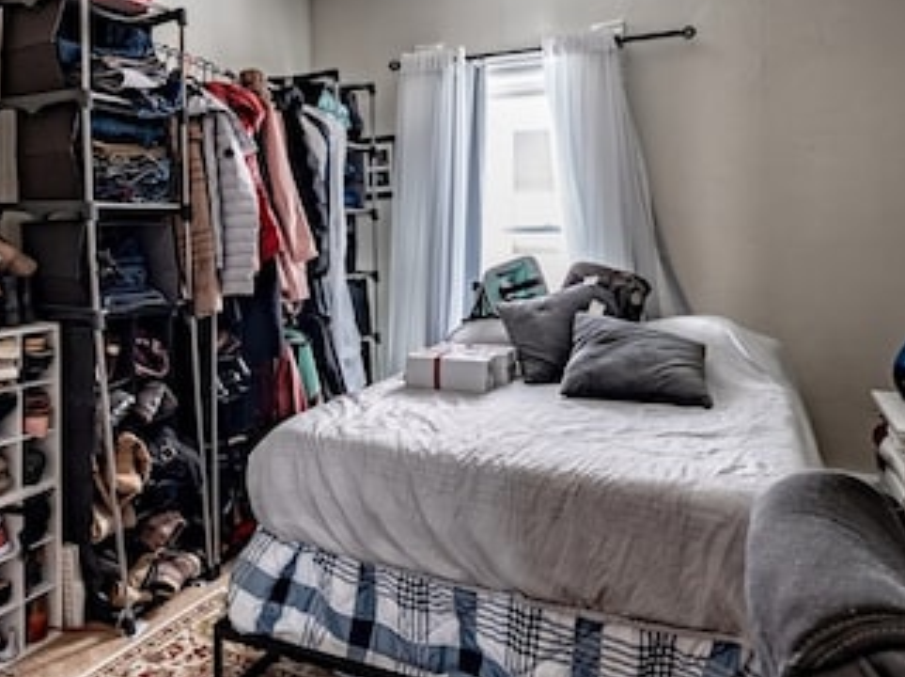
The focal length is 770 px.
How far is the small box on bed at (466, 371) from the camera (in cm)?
267.4
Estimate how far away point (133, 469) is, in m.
2.586
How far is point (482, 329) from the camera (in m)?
3.309
